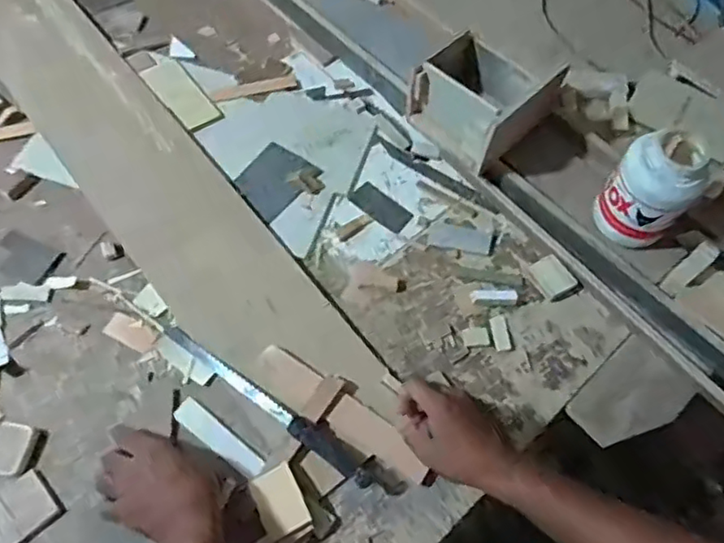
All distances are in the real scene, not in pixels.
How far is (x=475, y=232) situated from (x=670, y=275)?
0.828 ft

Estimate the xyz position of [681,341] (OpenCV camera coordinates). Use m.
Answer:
(0.400, 0.087, 0.749)

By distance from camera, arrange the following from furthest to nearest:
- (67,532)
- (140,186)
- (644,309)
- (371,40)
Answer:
(371,40)
(140,186)
(644,309)
(67,532)

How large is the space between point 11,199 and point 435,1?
1366mm

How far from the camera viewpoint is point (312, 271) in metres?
0.811

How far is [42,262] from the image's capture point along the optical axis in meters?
0.805

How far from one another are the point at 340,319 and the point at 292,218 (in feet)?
0.536

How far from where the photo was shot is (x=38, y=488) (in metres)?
0.680

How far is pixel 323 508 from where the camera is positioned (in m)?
0.670

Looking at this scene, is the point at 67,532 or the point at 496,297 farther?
the point at 496,297

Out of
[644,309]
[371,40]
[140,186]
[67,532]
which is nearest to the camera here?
[67,532]

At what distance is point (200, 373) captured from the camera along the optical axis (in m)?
0.738

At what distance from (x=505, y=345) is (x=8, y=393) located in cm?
59.0

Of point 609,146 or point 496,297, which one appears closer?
point 496,297

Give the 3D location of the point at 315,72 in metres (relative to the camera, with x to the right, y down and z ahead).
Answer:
(-0.072, -0.312, 0.971)

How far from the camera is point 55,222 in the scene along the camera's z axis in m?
0.830

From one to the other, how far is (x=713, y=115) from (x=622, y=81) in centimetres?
15.1

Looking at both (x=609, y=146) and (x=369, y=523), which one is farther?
(x=609, y=146)

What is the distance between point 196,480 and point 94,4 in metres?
0.819

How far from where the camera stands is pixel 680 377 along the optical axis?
749 mm

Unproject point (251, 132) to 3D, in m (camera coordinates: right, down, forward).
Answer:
(-0.159, -0.200, 0.896)

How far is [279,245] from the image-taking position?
80.1 cm

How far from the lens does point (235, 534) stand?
0.647m
